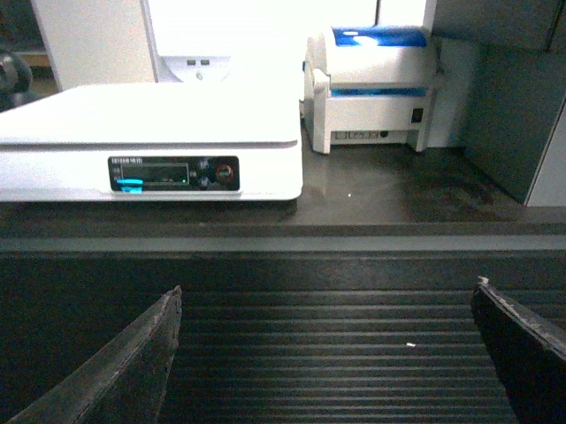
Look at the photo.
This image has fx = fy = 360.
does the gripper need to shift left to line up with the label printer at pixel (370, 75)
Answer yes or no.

no

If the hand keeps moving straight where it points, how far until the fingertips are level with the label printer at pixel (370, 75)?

43.6cm

